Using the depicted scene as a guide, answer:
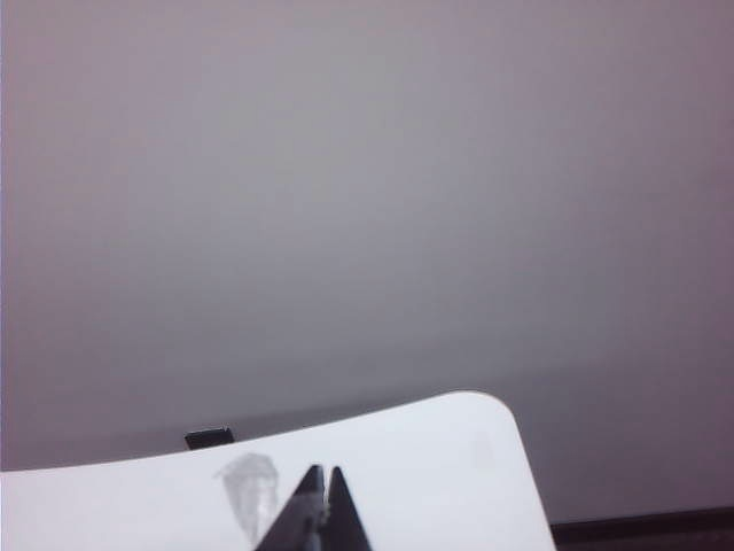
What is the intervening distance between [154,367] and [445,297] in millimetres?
512

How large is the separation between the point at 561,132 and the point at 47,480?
72.5 cm

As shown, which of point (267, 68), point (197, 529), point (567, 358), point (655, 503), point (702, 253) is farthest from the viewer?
point (655, 503)

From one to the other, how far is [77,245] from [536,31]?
0.707 metres

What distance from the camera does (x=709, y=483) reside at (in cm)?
101.0

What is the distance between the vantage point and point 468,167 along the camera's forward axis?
0.719 m

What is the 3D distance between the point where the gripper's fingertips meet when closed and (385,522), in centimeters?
36.0

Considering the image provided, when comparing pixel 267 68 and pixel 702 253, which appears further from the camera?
pixel 702 253

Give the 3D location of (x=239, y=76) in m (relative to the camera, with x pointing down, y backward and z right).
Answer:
(-0.251, -0.665, -0.171)

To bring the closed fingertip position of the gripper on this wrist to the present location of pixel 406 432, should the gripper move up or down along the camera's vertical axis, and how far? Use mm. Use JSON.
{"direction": "down", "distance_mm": 115}

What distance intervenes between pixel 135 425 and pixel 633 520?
1.086 metres

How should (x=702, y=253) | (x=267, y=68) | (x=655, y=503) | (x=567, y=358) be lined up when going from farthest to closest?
1. (x=655, y=503)
2. (x=567, y=358)
3. (x=702, y=253)
4. (x=267, y=68)

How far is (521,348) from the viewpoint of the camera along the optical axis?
2.814ft

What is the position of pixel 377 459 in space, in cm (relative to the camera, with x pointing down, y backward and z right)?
(17.0, -47.7, 0.4)

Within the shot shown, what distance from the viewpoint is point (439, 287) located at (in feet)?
2.662

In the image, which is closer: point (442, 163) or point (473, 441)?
point (473, 441)

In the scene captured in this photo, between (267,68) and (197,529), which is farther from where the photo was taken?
(267,68)

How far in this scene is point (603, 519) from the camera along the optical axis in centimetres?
114.3

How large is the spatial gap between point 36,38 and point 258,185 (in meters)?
0.319

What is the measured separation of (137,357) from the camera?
890mm

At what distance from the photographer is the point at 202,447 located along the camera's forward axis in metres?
0.969

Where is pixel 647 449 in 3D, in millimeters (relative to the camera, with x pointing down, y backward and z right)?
(323, -966, 505)

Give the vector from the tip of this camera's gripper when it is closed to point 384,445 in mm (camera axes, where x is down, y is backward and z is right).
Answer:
(124, -394, 19)

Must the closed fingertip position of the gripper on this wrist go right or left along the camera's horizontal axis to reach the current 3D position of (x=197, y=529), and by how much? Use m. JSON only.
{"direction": "left", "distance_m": 0.141}

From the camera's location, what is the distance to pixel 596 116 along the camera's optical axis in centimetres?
68.3

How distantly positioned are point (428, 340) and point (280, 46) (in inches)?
19.21

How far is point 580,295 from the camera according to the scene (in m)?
0.812
